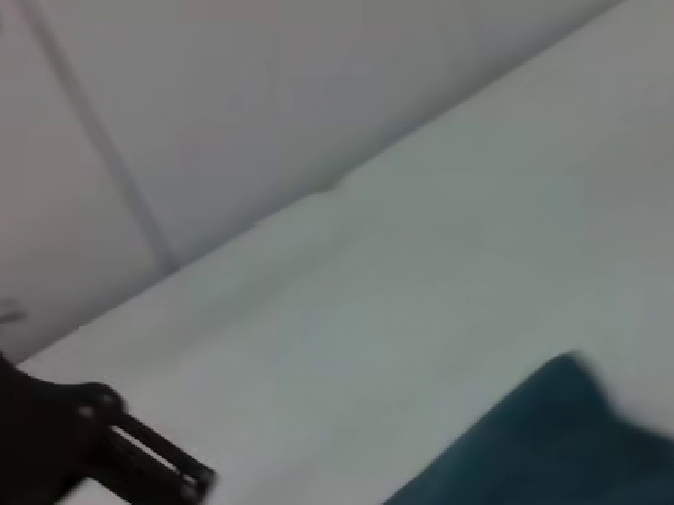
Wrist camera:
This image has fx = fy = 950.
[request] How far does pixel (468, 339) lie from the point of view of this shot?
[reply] 55.7 centimeters
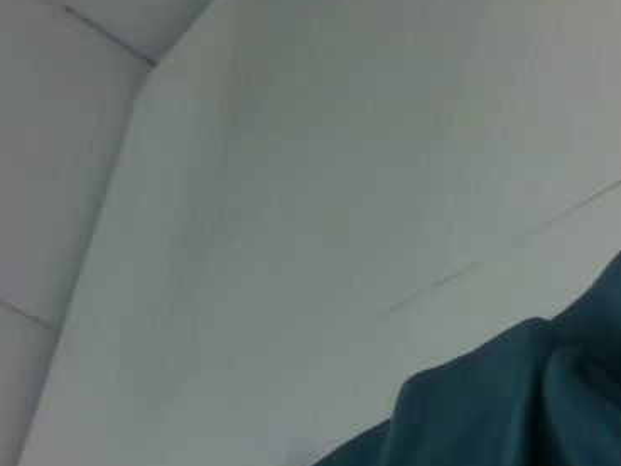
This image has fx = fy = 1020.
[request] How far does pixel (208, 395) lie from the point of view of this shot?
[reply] 65.2 centimeters
